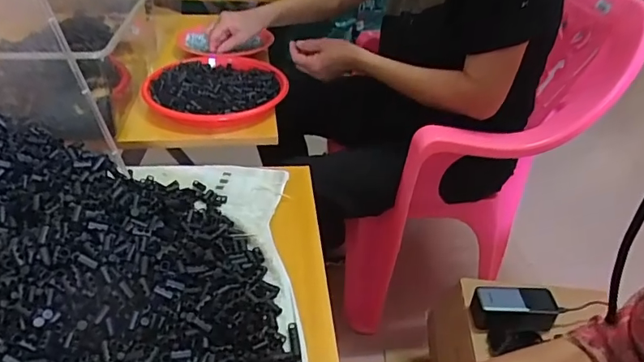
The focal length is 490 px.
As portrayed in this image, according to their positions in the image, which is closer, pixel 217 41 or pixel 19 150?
pixel 19 150

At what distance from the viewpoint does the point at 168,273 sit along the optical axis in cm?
47.8

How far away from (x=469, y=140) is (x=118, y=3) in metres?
0.799

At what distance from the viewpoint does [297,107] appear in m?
1.021

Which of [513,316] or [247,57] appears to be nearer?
[513,316]

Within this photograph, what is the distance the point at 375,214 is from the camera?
0.907m

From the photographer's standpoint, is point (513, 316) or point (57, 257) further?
point (513, 316)

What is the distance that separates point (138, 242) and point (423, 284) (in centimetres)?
99.4

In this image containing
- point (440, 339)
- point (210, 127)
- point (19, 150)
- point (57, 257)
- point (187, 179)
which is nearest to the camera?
point (57, 257)

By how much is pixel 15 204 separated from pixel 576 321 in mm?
840

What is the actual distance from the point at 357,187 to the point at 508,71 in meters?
0.314

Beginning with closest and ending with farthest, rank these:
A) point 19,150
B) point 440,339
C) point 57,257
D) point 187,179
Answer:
point 57,257 → point 19,150 → point 187,179 → point 440,339

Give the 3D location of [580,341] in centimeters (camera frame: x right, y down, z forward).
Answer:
(21.4, 13.2, 40.6)

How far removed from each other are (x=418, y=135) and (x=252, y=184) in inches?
12.01

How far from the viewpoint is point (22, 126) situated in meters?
0.563

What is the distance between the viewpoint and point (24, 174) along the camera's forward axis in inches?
21.02

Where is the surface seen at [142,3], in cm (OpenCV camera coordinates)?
(-30.9, -30.4, 84.4)

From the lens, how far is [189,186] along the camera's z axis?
0.637 meters

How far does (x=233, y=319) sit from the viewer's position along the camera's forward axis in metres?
0.461

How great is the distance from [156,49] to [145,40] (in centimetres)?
2.8

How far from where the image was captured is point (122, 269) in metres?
0.468

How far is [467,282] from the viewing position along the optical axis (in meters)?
0.893

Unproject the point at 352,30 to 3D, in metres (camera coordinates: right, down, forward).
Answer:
(0.121, -0.598, 1.951)
